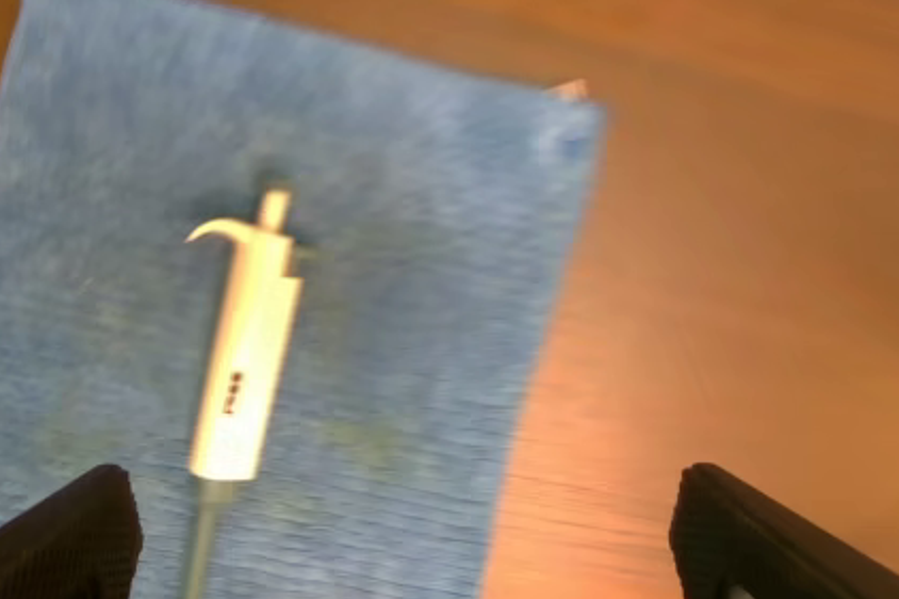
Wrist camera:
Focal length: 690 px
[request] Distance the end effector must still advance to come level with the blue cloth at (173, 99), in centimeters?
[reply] approximately 26.1 centimeters
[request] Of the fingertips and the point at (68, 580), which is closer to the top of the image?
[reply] the fingertips
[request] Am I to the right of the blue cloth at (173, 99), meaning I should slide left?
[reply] yes
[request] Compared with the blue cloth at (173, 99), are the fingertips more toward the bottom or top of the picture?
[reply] bottom
